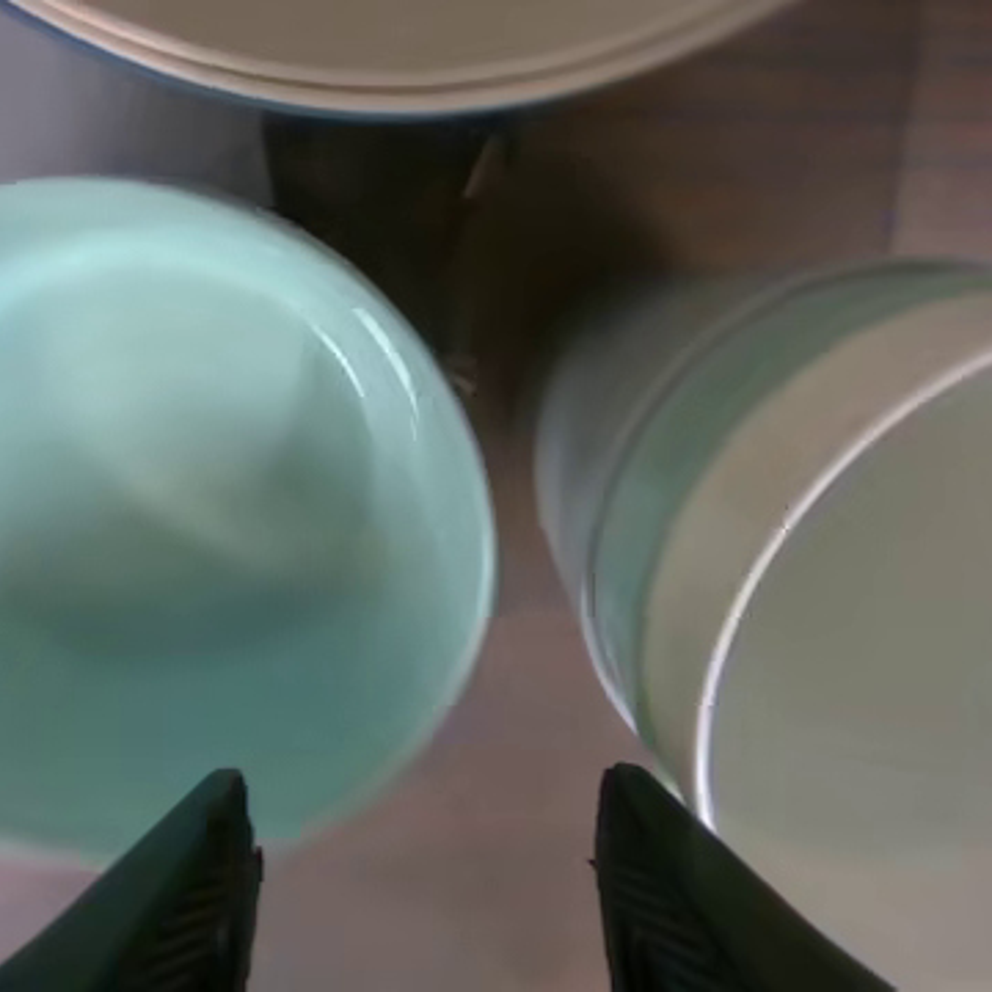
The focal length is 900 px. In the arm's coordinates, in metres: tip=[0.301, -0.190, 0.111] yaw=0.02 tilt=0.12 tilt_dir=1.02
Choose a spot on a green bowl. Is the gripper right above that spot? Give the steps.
Green bowl: pixel (97, 522)
Where the gripper would land: (398, 461)
Offset right in the picture ≈ -0.065 m
Offset up in the picture ≈ -0.008 m
Picture right, in the arm's axes = (cos(yaw), sin(yaw)) = (cos(0.02), sin(0.02)) = (1.000, 0.020)
Picture up, in the arm's axes = (-sin(yaw), cos(yaw)) = (-0.020, 1.000)
Move = offset right × picture right + offset up × picture up = -0.065 × (1.000, 0.020) + (-0.008) × (-0.020, 1.000) = (-0.065, -0.009) m
Goal = tip + move = (0.301, -0.190) + (-0.065, -0.009) = (0.236, -0.199) m
Distance to move = √((-0.065)² + (-0.009)²) = 0.066 m
Lined up (within 0.02 m)? 0.066 ≥ 0.02, so no
